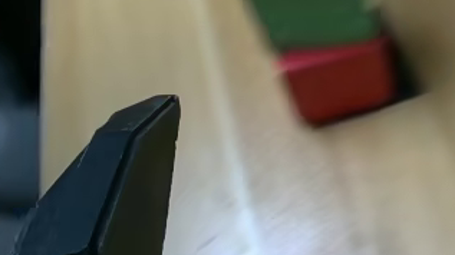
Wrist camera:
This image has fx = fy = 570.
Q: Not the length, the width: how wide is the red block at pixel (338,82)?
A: Best guess: 40 millimetres.
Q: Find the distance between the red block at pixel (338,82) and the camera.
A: It's roughly 216 millimetres from the lens.
